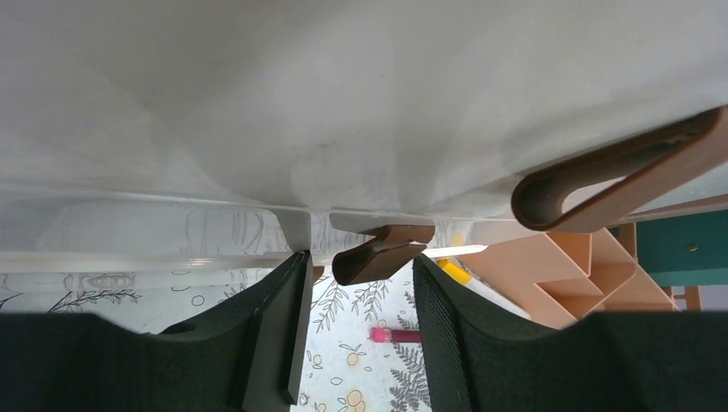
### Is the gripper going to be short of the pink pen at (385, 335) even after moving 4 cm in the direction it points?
Nope.

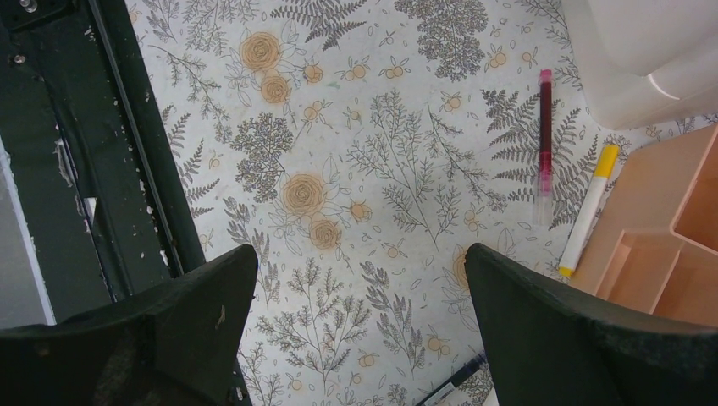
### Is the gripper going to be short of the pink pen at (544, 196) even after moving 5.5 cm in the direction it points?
Yep.

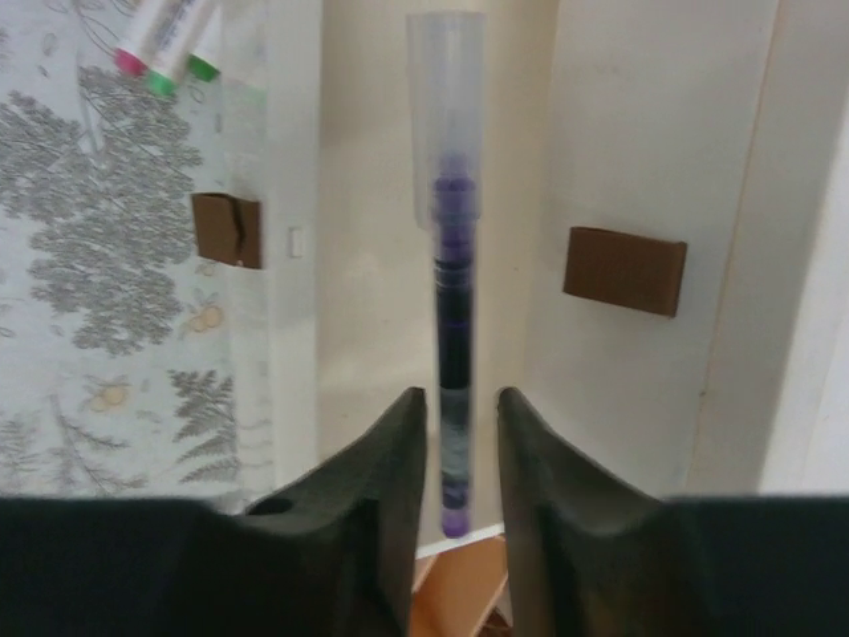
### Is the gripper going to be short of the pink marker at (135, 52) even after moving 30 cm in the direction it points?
Nope.

